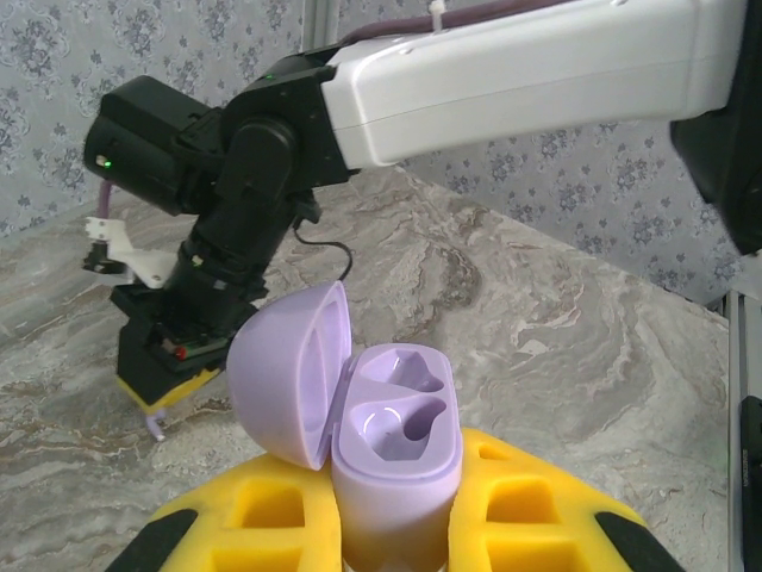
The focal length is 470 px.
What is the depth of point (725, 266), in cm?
64.3
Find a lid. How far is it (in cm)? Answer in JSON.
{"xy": [292, 348], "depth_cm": 7.1}
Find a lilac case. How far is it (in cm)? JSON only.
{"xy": [379, 410], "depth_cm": 7.7}
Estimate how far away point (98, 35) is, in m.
0.492
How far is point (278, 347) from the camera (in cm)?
7.1
